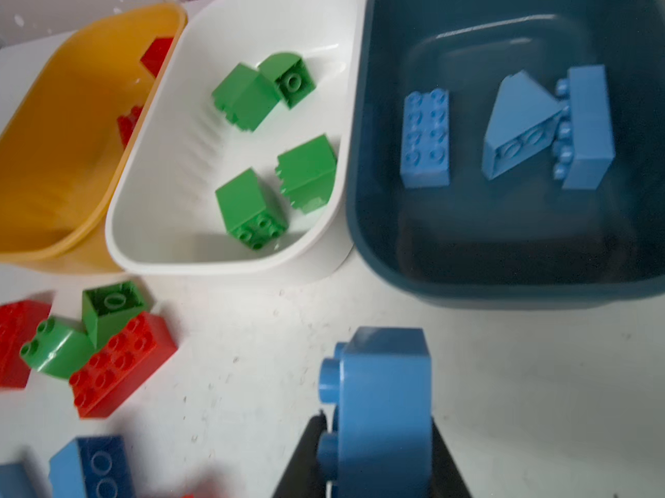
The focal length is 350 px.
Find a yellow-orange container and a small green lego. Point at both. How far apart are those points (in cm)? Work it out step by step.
Yellow-orange container: at (30, 211), depth ≈ 31.6 cm
Small green lego: at (254, 218), depth ≈ 23.5 cm
Gap across the image ≈ 23.2 cm
Depth gap = 31.6 − 23.5 = 8.1 cm
Straight-line distance = √(gap across the image² + depth gap²) = √(23.2² + 8.1²) = 24.6 cm
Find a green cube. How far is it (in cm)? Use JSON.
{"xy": [285, 70], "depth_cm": 28.7}
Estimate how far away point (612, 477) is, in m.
0.160
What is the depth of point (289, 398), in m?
0.213
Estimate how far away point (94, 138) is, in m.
0.369
